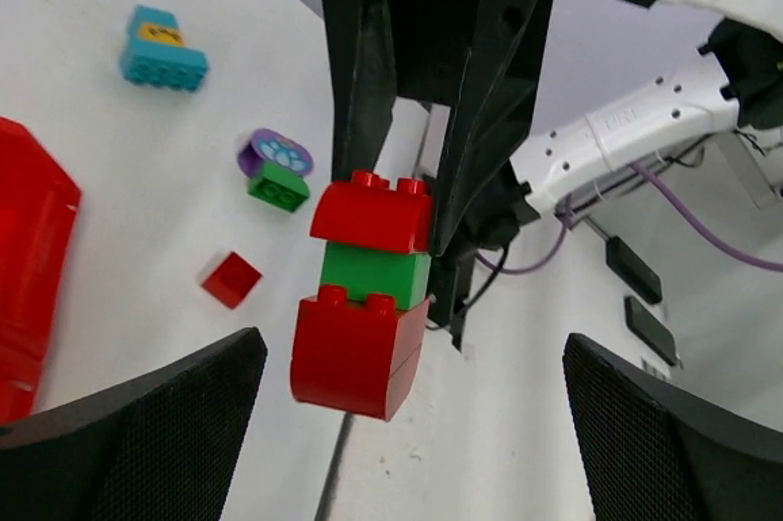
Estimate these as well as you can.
With the loose red brick at x=232, y=279 in the right hand and the light blue brick at x=165, y=56 in the left, each pinched across its width, which hand has the larger gap between its fingers, right arm or left arm?
=> left arm
Which would take more wrapping paper to cover completely, the light blue brick at x=165, y=56 or the loose red brick at x=232, y=279?
=> the light blue brick
Which side edge, right or left, would the loose red brick at x=232, y=279 leave the frame through if it took the shortest horizontal path out?
=> left
